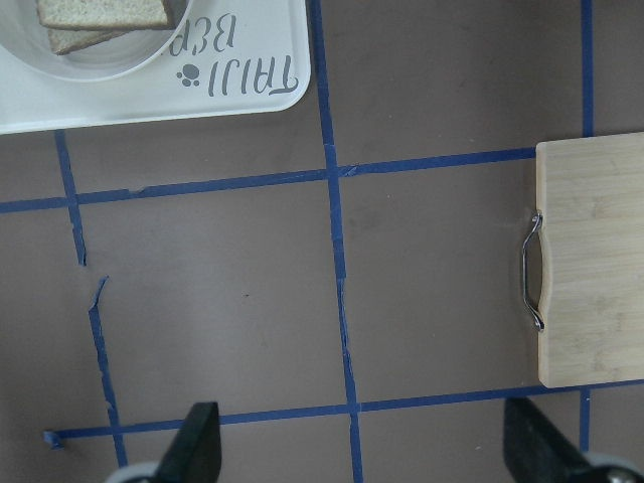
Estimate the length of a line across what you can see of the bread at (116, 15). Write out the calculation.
Actual size ≈ 10.8 cm
Endpoints: (38, 15), (173, 15)
Size in the image = 173 − 38 = 135 px
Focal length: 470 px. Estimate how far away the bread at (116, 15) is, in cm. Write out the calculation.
Depth = focal length × actual size / size in the image = 470 × 10.8 / 135 = 37.6 cm
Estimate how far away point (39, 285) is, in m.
0.446
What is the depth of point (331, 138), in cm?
42.7
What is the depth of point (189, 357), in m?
0.463
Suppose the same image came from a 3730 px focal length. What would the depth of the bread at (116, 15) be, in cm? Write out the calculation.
Depth = focal length × actual size / size in the image = 3730 × 10.8 / 135 = 298.4 cm
